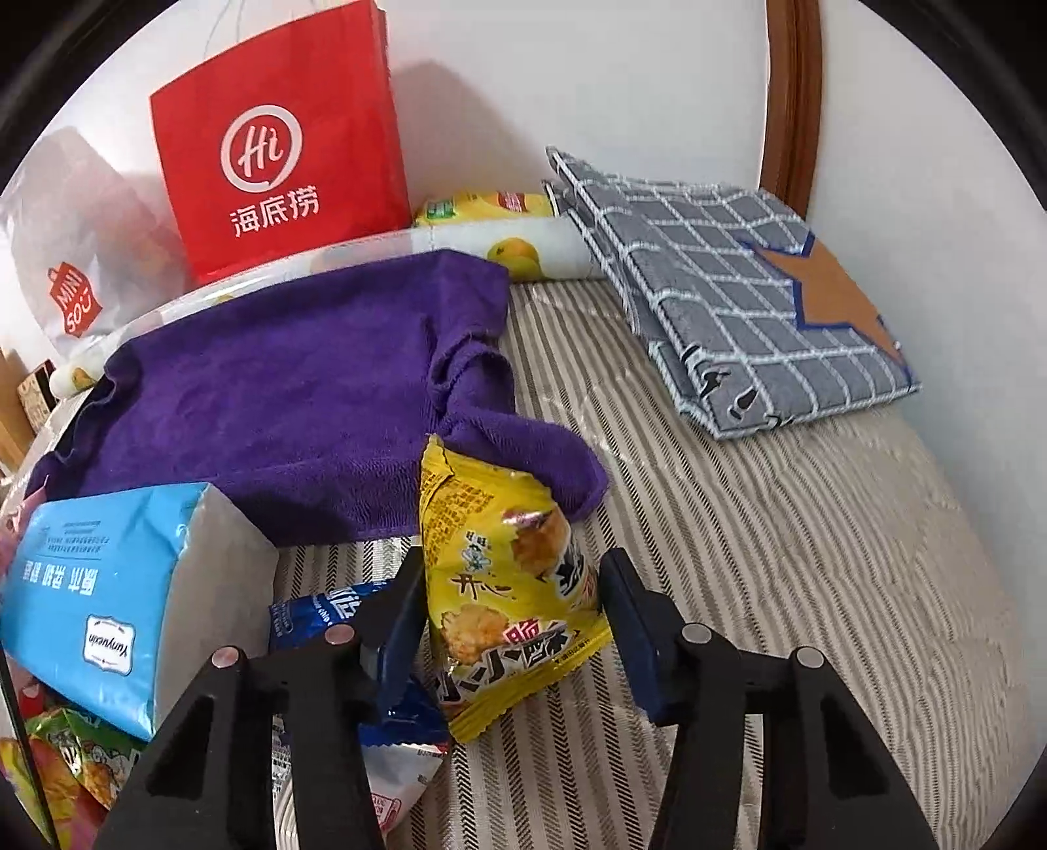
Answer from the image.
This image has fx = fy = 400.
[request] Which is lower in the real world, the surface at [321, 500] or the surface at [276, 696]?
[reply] It's the surface at [321, 500].
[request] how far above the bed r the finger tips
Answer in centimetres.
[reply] The tips are 1.6cm up.
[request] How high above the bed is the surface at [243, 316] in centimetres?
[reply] It's 2.5cm up.
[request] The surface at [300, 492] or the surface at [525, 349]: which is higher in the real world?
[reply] It's the surface at [300, 492].
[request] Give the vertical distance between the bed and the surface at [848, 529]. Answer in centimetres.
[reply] Its height is 0.0cm.
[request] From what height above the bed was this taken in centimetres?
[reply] The camera is at 13.6cm.
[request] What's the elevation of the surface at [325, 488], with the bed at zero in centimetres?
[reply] It's 3.0cm up.
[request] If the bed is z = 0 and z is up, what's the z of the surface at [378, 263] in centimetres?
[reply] It's 3.9cm up.
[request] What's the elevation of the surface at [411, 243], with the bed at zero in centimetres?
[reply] It's 4.7cm up.
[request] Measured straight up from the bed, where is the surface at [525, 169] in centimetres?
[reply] It's 7.7cm up.
